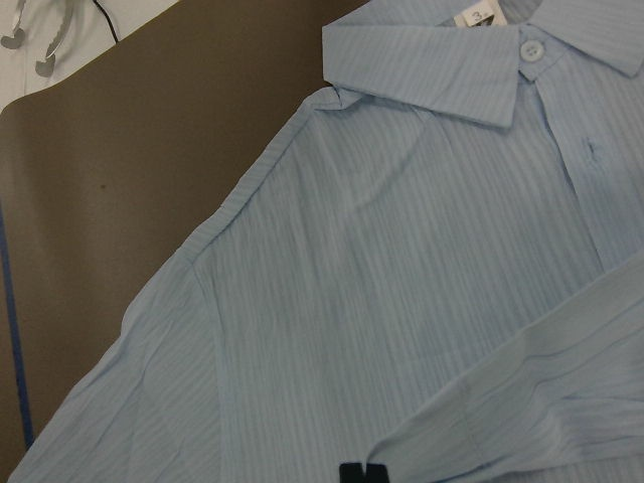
| range to the spot at (229, 36) | 34.9 centimetres |
| camera range to the spot at (624, 159) | 23.8 centimetres |
| estimated 3D distance, the spot at (392, 96) to the spot at (624, 159) | 13.2 centimetres |
| camera-to-spot at (392, 96) distance | 29.0 centimetres |
| the spot at (234, 312) distance from lens | 31.2 centimetres |
